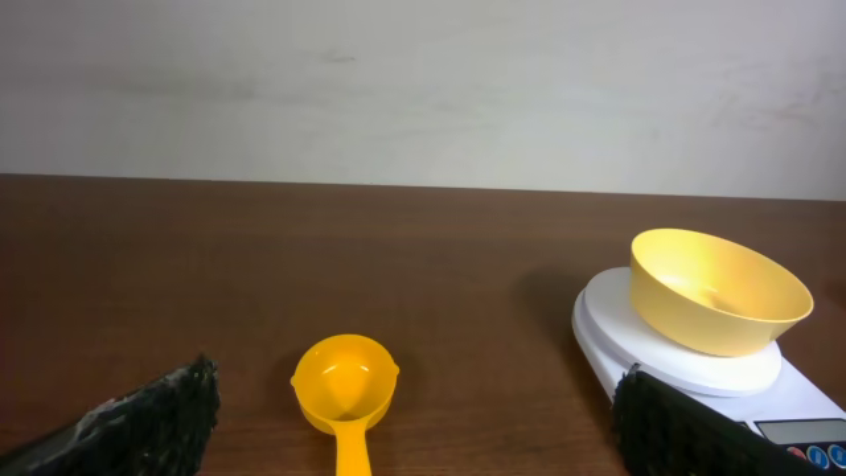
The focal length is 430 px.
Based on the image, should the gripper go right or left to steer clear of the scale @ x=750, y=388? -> Left.
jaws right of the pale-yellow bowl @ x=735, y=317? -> No.
